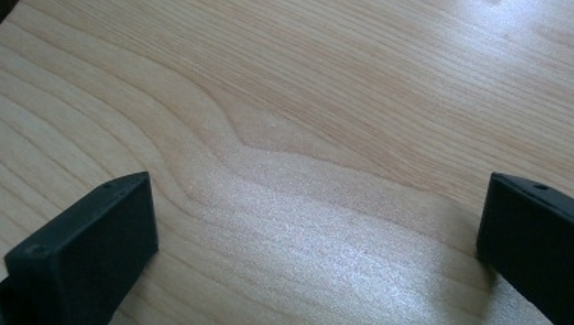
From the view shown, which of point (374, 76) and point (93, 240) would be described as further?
point (374, 76)

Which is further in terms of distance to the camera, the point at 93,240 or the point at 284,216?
the point at 284,216

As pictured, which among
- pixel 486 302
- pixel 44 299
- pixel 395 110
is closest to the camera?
pixel 44 299

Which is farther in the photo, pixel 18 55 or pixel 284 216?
pixel 18 55

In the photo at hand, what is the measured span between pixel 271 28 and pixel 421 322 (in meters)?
0.120

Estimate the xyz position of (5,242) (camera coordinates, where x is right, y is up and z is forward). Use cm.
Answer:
(-8.6, -2.4, 10.0)

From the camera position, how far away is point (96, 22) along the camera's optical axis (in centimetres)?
14.0

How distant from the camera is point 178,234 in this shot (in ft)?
0.331

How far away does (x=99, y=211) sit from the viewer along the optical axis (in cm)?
6.5

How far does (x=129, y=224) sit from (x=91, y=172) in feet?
0.157

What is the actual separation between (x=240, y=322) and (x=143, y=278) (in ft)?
0.103

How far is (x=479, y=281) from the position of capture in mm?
95

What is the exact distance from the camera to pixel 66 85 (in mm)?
126

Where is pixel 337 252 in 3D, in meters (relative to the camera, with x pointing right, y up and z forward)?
(0.015, -0.027, 0.098)

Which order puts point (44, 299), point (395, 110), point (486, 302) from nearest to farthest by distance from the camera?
point (44, 299), point (486, 302), point (395, 110)

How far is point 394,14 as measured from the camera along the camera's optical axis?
0.465 feet

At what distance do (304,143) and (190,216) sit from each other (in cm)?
4.5

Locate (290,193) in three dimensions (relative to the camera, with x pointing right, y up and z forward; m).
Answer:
(0.001, -0.010, 0.107)

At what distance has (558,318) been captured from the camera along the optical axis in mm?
65

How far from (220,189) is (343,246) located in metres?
0.043

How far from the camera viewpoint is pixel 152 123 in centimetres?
11.8

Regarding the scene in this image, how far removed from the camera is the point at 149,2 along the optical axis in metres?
0.145
